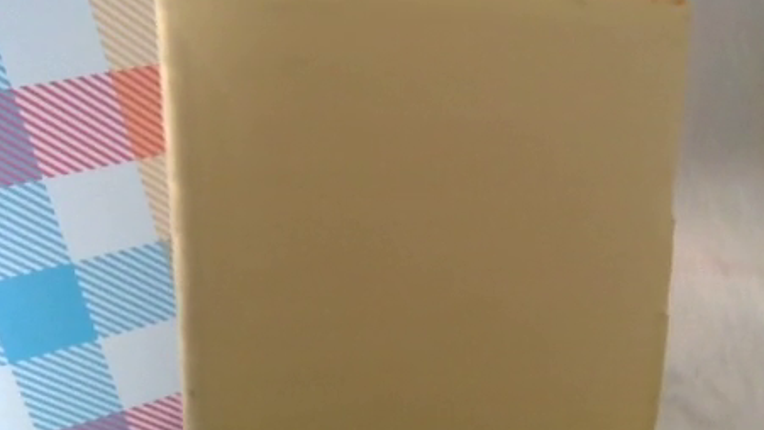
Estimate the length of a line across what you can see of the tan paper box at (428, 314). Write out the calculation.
True size ≈ 4.2 cm
Edge pixels: (182, 314), (664, 314)
Size in pixels = 664 - 182 = 482 px
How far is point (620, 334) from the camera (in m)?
0.060
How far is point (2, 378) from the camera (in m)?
0.669
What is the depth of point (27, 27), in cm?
60.7
